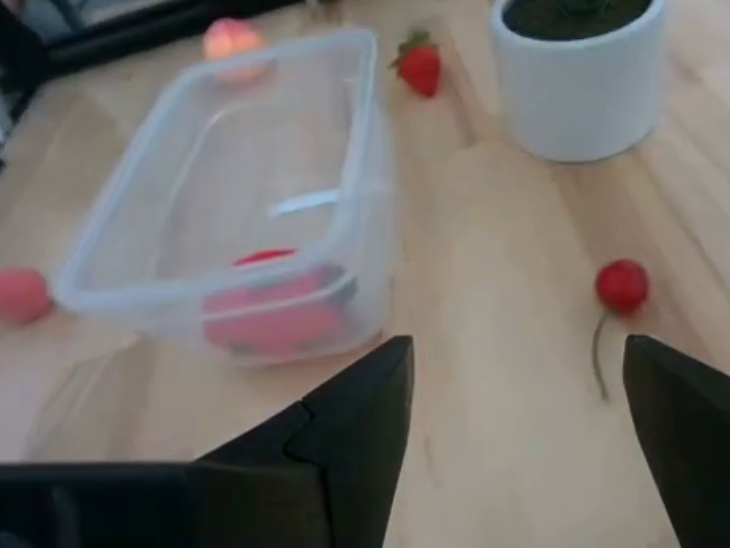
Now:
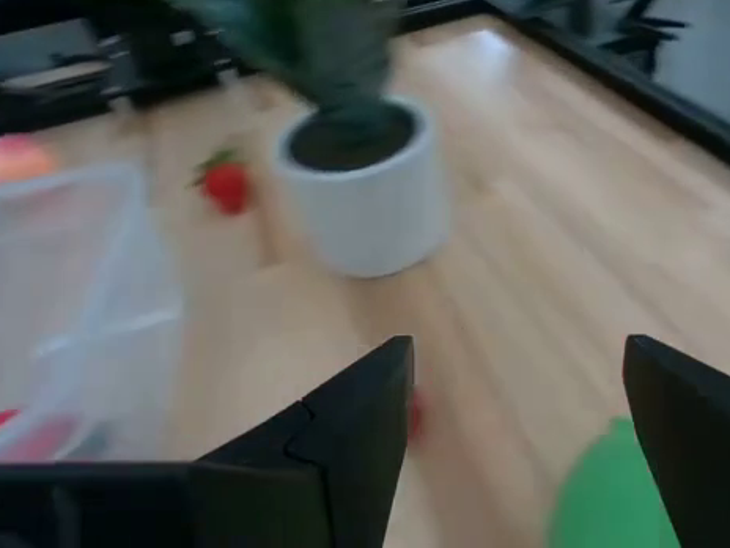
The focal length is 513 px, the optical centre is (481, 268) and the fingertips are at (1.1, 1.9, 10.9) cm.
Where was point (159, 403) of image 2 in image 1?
[384, 267]
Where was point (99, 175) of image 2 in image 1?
[336, 39]
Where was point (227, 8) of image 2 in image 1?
out of view
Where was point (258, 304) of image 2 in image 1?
[463, 182]
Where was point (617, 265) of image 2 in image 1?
out of view
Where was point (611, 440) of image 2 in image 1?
out of view
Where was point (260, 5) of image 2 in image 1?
out of view
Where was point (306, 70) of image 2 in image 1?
out of view
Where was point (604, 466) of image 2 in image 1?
out of view
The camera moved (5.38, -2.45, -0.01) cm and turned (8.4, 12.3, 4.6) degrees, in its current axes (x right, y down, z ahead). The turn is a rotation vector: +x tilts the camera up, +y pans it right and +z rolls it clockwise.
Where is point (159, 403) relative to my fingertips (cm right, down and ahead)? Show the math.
Same point in image 1: (384, 267)
Lens distortion: small
With the camera's turn undone = (384, 267) rotated by (-8.4, -12.3, -4.6) degrees = (265, 359)
Parallax in x = 265 - 159 = 106 px
Pixels from centre = 265 - 481 = -216 px
Depth = (focal length * move right - pixels from centre * move ahead) / parallax = (513 * 5.38 - (-216) * (-0.01)) / 106 = (2759.94 - 2.16) / 106 = 2757.78 / 106 = 26.0 cm
Right of the camera ≈ -16.5 cm
Down from the camera ≈ 6.9 cm
From the fingertips = (right, down, depth) - fingertips = (-16.5, 6.9, 26.0) - (1.1, 1.9, 10.9) = (-17.6, 5.0, 15.1) cm
Is that point where the fingertips would close? no
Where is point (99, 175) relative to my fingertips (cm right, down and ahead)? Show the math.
Same point in image 1: (336, 39)
Lens distortion: small
With the camera's turn undone = (336, 39) rotated by (-8.4, -12.3, -4.6) degrees = (203, 125)
Parallax in x = 203 - 99 = 104 px
Pixels from centre = 203 - 481 = -278 px
Depth = (focal length * move right - pixels from centre * move ahead) / parallax = (513 * 5.38 - (-278) * (-0.01)) / 104 = (2759.94 - 2.78) / 104 = 2757.16 / 104 = 26.5 cm
Right of the camera ≈ -20.0 cm
Down from the camera ≈ -4.9 cm
From the fingertips = (right, down, depth) - fingertips = (-20.0, -4.9, 26.5) - (1.1, 1.9, 10.9) = (-21.1, -6.8, 15.6) cm
Is that point where the fingertips would close? no
